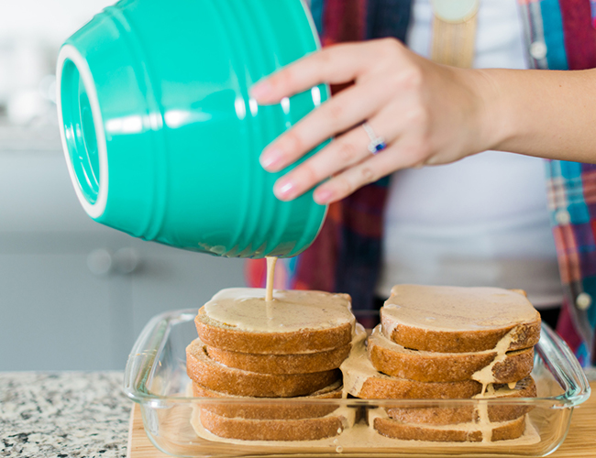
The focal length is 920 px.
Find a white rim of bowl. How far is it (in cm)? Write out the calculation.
Pixel: (98, 127)
Opposite edges: (71, 45), (96, 217)
Span in the image = √((96 − 71)² + (217 − 45)²) = 174 px
Real span ≈ 10.6 cm
Distance = focal length × real span ÷ span in the image = 920 × 10.6 ÷ 174 = 56.0 cm
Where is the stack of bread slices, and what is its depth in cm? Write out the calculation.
Pixel: (448, 362)
Opposite edges: (344, 380), (536, 342)
Span in the image = √((536 − 344)² + (380 − 342)²) = 196 px
Real span ≈ 14.0 cm
Distance = focal length × real span ÷ span in the image = 920 × 14.0 ÷ 196 = 65.7 cm
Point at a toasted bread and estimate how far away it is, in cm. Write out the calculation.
Pixel: (445, 363)
Opposite edges: (369, 357), (531, 368)
Span in the image = √((531 − 369)² + (368 − 357)²) = 162 px
Real span ≈ 11.4 cm
Distance = focal length × real span ÷ span in the image = 920 × 11.4 ÷ 162 = 64.7 cm
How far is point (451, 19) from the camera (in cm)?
87.6
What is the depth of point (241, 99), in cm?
55.0
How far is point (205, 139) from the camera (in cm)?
55.1
